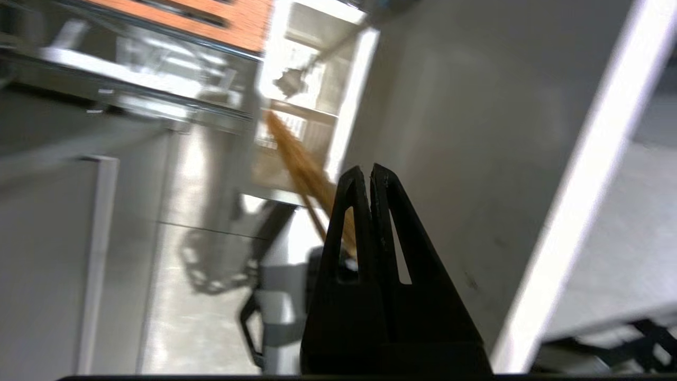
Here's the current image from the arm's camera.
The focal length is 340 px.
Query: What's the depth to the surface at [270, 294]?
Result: About 78.9 cm.
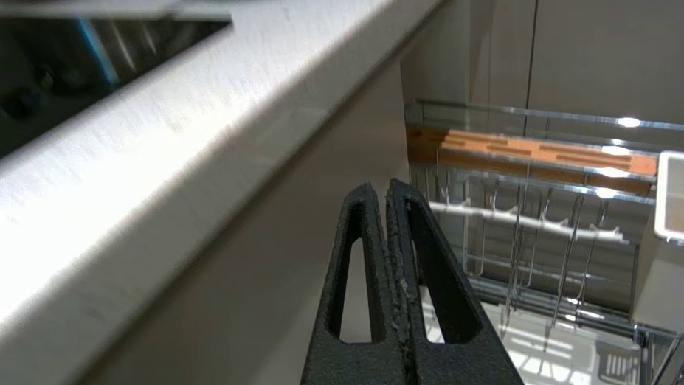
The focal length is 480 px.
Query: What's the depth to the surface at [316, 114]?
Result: About 32.0 cm.
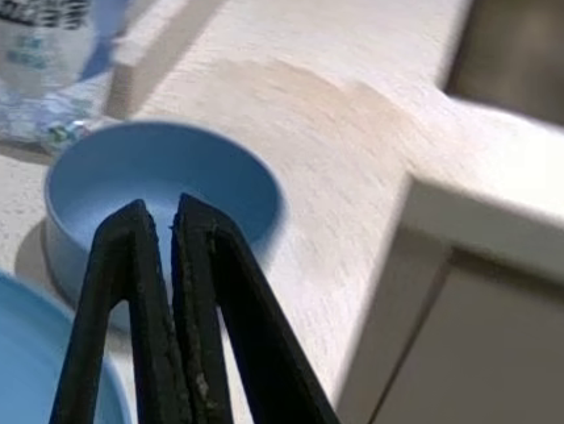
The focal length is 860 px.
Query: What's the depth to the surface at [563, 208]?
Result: About 52.4 cm.
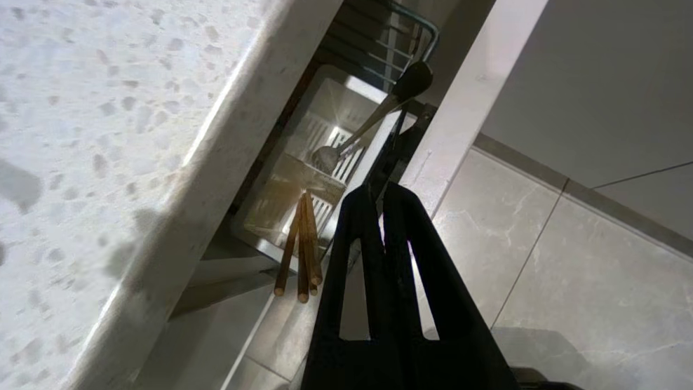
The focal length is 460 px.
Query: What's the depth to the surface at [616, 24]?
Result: About 41.0 cm.
